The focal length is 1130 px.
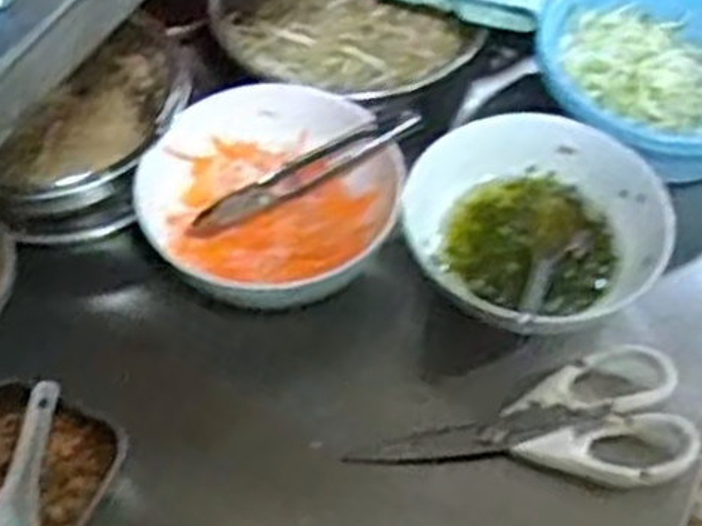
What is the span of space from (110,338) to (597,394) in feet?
1.320

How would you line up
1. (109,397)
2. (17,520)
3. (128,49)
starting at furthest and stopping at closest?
(109,397), (128,49), (17,520)

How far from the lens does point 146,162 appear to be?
2.484 ft

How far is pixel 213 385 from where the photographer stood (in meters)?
0.966

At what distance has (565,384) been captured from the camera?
2.423 feet

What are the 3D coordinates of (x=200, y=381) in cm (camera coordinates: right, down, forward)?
(-12.9, 10.1, 96.2)

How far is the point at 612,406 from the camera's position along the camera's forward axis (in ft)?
2.387

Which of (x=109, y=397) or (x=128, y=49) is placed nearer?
(x=128, y=49)

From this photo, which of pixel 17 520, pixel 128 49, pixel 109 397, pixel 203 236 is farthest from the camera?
pixel 109 397

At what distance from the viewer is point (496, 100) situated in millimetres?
953

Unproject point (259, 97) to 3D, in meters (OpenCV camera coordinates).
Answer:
(-0.065, -0.119, 0.801)

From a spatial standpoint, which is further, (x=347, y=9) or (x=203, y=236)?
(x=347, y=9)

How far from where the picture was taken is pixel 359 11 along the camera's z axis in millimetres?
908

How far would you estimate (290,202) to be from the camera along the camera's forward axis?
2.559 ft

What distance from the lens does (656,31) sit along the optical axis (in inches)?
34.82

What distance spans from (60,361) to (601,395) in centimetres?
45.7

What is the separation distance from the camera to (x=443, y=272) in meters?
0.762

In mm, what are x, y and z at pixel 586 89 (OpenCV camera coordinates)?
(176, -129, 841)

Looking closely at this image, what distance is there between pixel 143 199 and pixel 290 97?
0.429 feet

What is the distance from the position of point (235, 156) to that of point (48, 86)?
0.157 m

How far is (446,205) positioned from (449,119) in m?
0.167

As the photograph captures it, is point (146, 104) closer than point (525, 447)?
No

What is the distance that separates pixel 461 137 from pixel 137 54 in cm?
25.6
